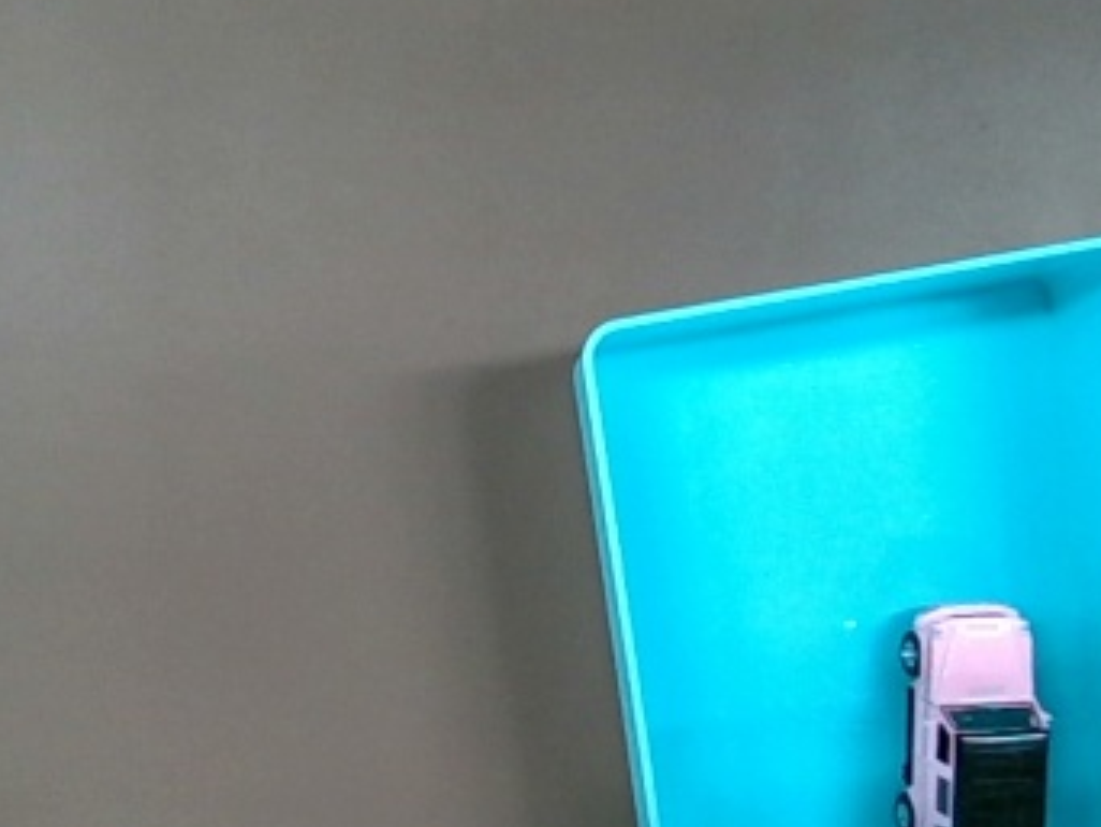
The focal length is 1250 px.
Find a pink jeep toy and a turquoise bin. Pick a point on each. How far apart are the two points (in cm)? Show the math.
Pink jeep toy: pixel (970, 806), depth ≈ 52.3 cm
Turquoise bin: pixel (819, 461), depth ≈ 56.5 cm
Difference across the image ≈ 15.7 cm
Depth difference = 56.5 − 52.3 = 4.2 cm
Straight-line distance = √(difference across the image² + depth difference²) = √(15.7² + 4.2²) = 16.3 cm
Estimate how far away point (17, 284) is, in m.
0.544
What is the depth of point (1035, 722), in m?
0.521
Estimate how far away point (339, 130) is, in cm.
53.7
